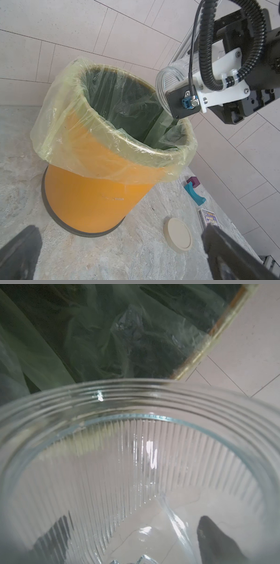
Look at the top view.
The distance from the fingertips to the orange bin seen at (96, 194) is 194 millimeters.
